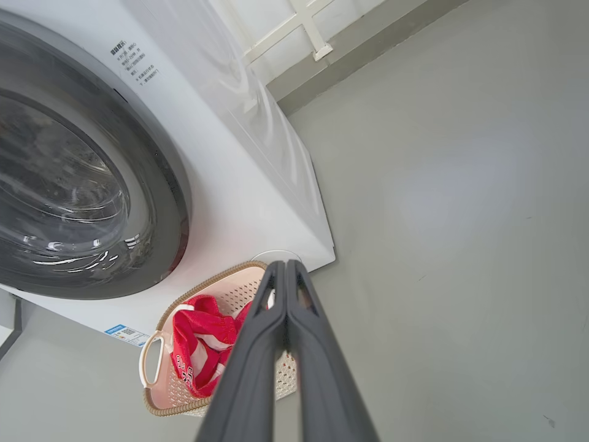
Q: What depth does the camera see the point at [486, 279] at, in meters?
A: ~0.452 m.
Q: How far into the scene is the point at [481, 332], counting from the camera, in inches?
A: ~16.3 in.
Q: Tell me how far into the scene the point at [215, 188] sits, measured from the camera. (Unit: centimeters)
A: ~46.5 cm.
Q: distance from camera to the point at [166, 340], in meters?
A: ~0.583 m.
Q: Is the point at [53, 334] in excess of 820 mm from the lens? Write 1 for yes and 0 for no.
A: 1
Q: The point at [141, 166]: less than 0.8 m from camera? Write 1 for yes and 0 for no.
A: 1
